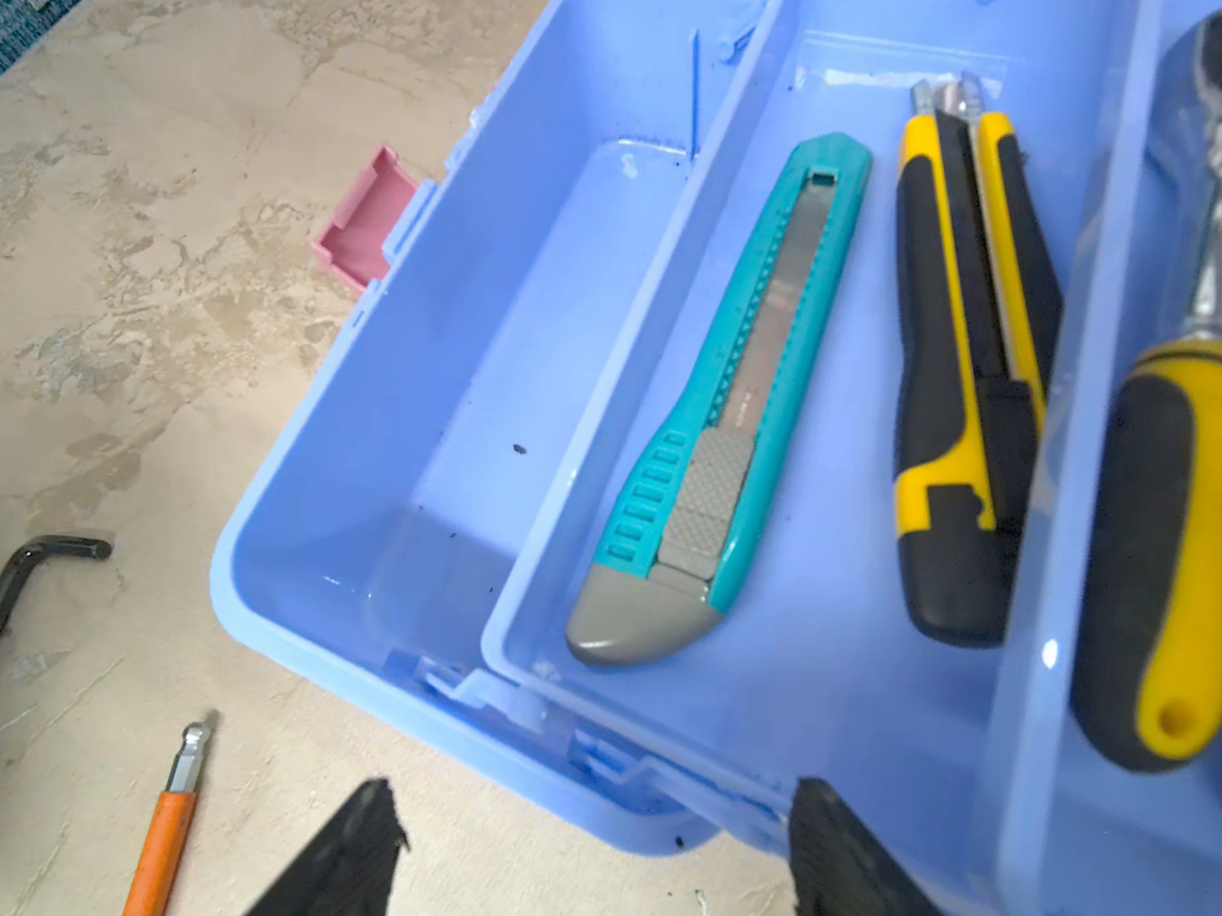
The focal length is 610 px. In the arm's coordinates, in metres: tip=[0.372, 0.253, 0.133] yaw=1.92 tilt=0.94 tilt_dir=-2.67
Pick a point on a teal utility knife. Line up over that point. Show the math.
Teal utility knife: at (688, 520)
Spot straight below the gripper: (616, 816)
Error right in the image ≈ 0.020 m
Error up in the image ≈ 0.057 m
Image right, in the arm's axes = (cos(yaw), sin(yaw)) = (cos(1.92), sin(1.92)) = (-0.342, 0.940)
Image up, in the arm's axes = (-sin(yaw), cos(yaw)) = (-0.940, -0.342)
Move = error right × image right + error up × image up = 0.020 × (-0.342, 0.940) + 0.057 × (-0.940, -0.342) = (-0.060, -0.001) m
New position = tip + move = (0.372, 0.253) + (-0.060, -0.001) = (0.312, 0.252) m
Length of the move = √((-0.060)² + (-0.001)²) = 0.060 m
Lined up before the move (within 0.02 m)? 0.060 ≥ 0.02, so no
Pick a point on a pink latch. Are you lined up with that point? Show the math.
Pink latch: at (347, 247)
Spot straight below the gripper: (616, 816)
Error right in the image ≈ -0.092 m
Error up in the image ≈ 0.169 m
Image right, in the arm's axes = (cos(yaw), sin(yaw)) = (cos(1.92), sin(1.92)) = (-0.342, 0.940)
Image up, in the arm's axes = (-sin(yaw), cos(yaw)) = (-0.940, -0.342)
Move = error right × image right + error up × image up = -0.092 × (-0.342, 0.940) + 0.169 × (-0.940, -0.342) = (-0.127, -0.144) m
New position = tip + move = (0.372, 0.253) + (-0.127, -0.144) = (0.245, 0.109) m
Length of the move = √((-0.127)² + (-0.144)²) = 0.192 m
Lined up (within 0.02 m)? 0.192 ≥ 0.02, so no
